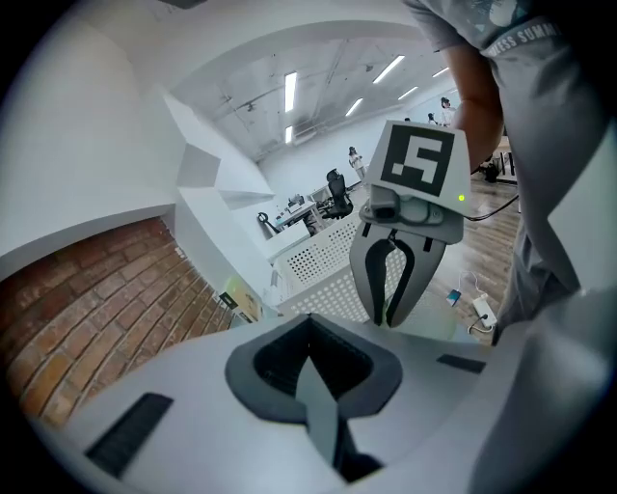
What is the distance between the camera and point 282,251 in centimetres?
126.4

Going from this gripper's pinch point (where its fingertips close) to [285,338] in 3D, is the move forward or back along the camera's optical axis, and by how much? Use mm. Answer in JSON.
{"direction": "back", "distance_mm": 46}

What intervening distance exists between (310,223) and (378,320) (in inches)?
137.94

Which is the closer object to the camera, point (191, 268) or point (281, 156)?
point (191, 268)

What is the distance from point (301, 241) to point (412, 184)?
1.16m

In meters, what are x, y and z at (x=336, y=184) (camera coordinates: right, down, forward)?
(0.431, -0.986, 2.202)

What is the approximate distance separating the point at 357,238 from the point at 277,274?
312 millimetres

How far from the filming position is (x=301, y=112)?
2.87m

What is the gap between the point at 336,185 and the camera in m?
2.20

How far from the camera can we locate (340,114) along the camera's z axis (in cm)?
352.3

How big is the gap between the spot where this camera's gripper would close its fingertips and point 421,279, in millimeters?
108

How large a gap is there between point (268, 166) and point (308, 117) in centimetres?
188.6

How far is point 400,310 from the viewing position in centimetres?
13.1

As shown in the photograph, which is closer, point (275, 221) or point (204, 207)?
point (204, 207)

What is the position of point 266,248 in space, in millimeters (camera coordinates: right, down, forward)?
(-476, 25, 1547)

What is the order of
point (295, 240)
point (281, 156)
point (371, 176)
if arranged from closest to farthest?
point (371, 176) < point (295, 240) < point (281, 156)

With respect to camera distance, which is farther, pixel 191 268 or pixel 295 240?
pixel 295 240

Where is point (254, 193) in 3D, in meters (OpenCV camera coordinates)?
(-0.885, -0.849, 2.174)

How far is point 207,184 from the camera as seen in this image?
76.3 centimetres

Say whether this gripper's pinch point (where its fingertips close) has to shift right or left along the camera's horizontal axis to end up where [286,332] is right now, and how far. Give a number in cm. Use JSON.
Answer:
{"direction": "left", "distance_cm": 2.0}

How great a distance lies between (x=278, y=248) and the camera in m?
1.35

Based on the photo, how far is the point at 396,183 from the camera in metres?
0.12

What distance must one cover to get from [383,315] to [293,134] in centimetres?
506.6

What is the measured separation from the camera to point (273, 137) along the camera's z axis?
3.48 m

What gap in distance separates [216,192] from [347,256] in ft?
3.06

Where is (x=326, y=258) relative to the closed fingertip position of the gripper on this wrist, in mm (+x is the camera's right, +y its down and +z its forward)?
(50, -11, 402)

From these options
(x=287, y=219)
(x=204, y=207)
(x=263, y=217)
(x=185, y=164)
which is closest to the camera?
(x=185, y=164)
